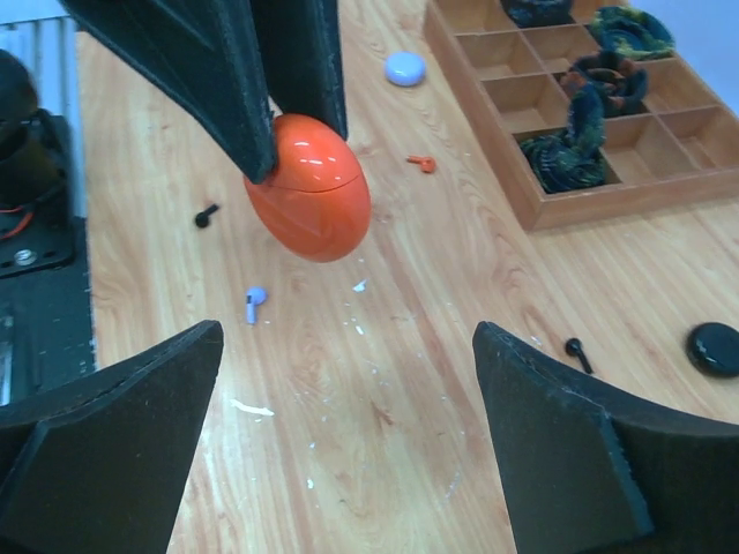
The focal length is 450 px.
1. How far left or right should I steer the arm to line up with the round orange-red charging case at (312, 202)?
Left 9 millimeters.
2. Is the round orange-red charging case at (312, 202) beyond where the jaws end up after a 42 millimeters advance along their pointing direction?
No.
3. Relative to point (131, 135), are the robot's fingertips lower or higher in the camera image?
Lower.
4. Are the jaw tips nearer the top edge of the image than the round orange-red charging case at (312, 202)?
No.
